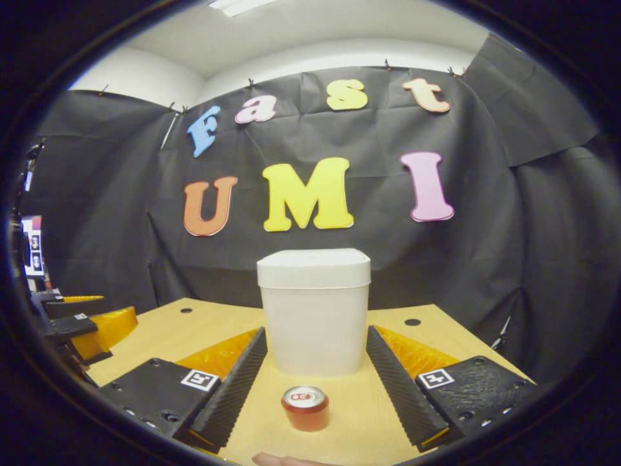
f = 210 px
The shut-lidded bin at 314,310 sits 32.1cm from the camera.
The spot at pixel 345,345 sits 32.0cm from the camera.
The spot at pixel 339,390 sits 28.7cm from the camera.
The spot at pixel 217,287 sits 83.0cm from the camera.
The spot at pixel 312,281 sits 31.8cm from the camera.
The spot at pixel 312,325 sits 32.3cm from the camera.
